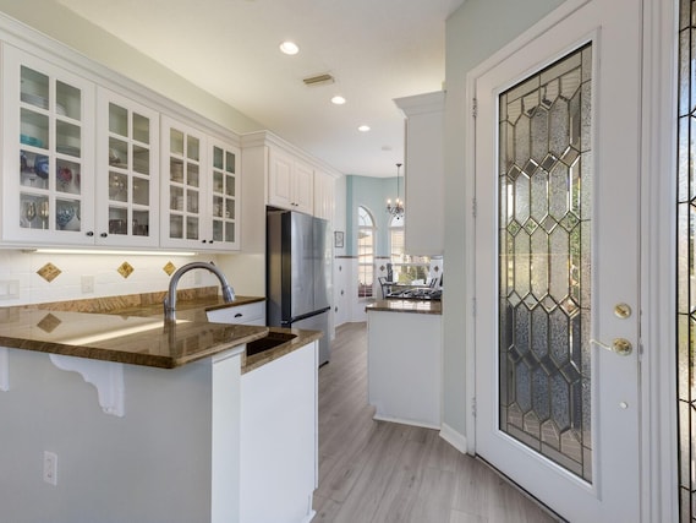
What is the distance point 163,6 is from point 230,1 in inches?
17.8

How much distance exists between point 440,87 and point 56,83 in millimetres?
2997

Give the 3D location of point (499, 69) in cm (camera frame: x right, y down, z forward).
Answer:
(83, -105, 193)

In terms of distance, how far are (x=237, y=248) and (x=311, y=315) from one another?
1052mm

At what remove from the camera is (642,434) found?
1.27 metres

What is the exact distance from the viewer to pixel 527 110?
179cm

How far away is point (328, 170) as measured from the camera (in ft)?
15.9

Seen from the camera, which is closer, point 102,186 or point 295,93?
point 102,186

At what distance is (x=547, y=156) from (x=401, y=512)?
184 cm

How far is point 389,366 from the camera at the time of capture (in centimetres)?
269

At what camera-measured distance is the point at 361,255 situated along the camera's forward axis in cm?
755

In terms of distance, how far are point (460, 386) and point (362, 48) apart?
2.59 m

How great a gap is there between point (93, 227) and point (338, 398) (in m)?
2.22

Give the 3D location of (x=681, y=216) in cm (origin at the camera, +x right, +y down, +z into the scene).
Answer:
(113, -15, 116)

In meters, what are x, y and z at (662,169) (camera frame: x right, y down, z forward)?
(1.09, -0.32, 1.20)

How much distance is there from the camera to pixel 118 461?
46.2 inches

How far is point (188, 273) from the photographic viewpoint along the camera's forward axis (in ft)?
11.3

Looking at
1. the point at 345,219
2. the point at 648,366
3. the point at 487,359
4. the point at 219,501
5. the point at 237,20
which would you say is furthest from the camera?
the point at 345,219

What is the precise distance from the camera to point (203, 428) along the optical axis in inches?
40.3

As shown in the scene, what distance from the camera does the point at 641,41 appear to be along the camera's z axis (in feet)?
4.09

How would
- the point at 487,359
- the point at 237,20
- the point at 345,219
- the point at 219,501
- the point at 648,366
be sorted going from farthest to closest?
the point at 345,219 > the point at 237,20 > the point at 487,359 > the point at 648,366 > the point at 219,501

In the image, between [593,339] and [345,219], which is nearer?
[593,339]

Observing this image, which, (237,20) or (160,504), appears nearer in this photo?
(160,504)
